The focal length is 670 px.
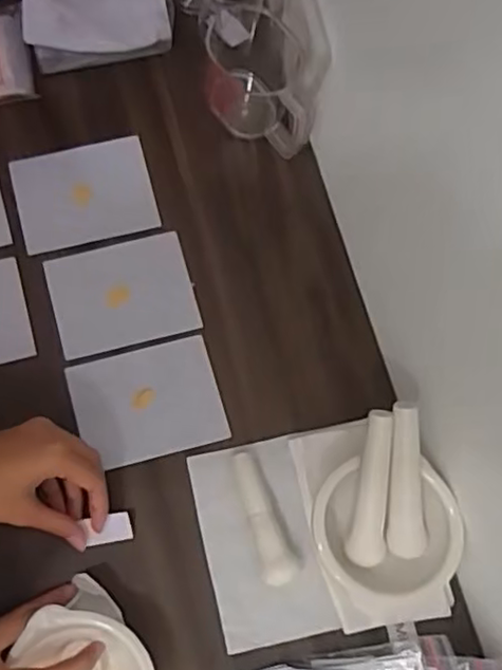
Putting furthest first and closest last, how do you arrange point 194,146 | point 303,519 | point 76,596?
point 194,146 > point 303,519 > point 76,596

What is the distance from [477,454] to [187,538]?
0.743 ft

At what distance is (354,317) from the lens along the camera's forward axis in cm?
55.7

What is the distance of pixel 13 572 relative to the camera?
1.534 ft

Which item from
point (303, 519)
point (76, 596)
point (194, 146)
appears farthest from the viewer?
point (194, 146)

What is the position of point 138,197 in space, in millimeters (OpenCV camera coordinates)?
(-94, -113, 553)

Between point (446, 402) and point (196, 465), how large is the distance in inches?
7.67

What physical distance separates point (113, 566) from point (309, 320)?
0.800ft

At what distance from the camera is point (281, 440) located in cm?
51.1

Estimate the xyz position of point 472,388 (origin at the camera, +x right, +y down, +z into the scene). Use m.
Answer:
(0.160, 0.040, 0.521)

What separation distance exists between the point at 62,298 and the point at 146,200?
10.7 centimetres

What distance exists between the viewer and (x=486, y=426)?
0.527 metres

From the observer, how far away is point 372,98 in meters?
0.563

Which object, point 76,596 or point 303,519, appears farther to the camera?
point 303,519

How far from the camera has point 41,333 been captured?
51.7 centimetres

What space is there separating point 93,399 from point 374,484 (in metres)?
0.213

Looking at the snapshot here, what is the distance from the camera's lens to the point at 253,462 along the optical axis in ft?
1.646

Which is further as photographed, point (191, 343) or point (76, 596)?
point (191, 343)

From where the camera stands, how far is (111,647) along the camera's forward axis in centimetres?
44.9

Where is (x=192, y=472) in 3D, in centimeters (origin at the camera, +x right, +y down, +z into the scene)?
(-4.5, 10.4, 50.2)

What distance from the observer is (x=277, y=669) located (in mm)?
468

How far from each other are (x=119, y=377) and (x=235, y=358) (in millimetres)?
93
